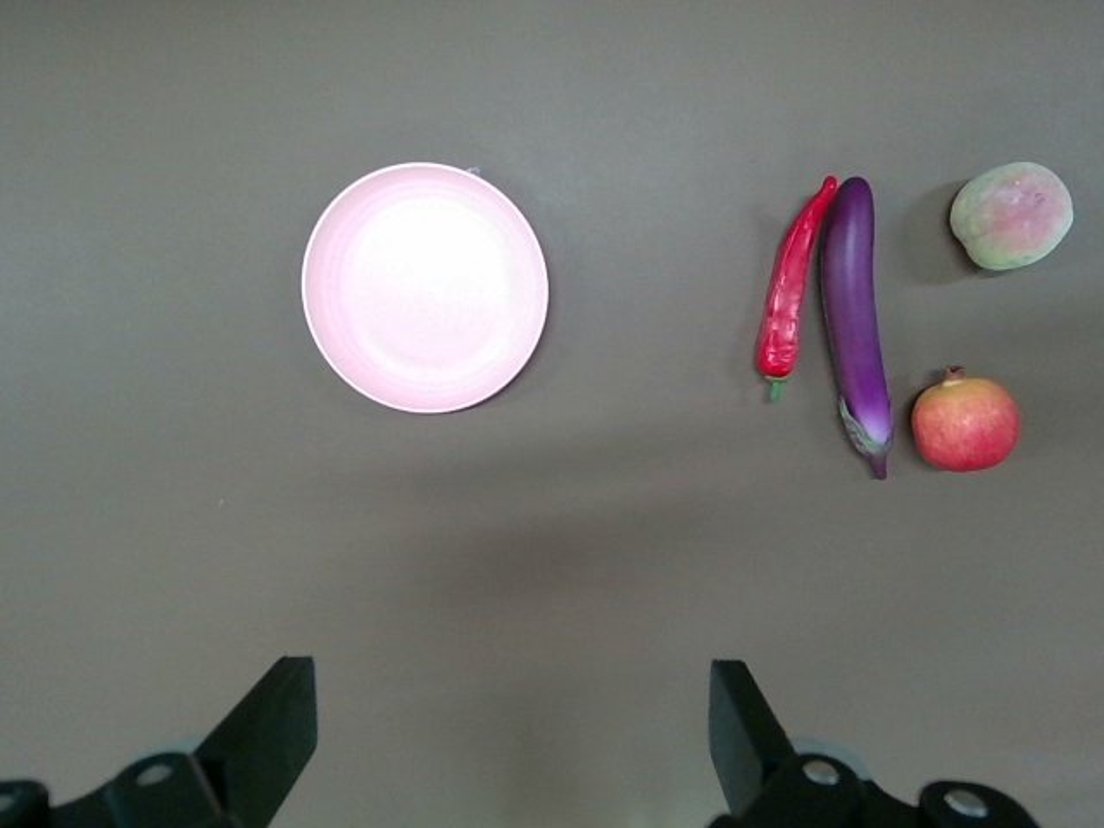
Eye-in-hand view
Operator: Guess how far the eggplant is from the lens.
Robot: about 0.516 m
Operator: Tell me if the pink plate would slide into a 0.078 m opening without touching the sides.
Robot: no
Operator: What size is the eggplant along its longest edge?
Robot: about 0.224 m
